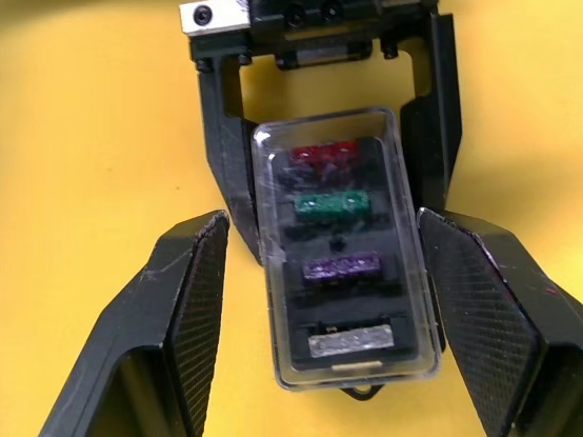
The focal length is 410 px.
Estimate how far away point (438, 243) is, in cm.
9.6
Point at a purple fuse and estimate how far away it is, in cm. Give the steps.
Location: (362, 264)
Endpoints: (303, 274), (380, 263)
Size in the image = sqrt((380 - 303)^2 + (274 - 263)^2) = 78 px
Physical size ≈ 2.1 cm
Distance from the camera = focal length * physical size / size in the image = 410 * 2.1 / 78 = 11.0 cm
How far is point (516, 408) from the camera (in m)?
0.064
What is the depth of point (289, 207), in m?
0.121
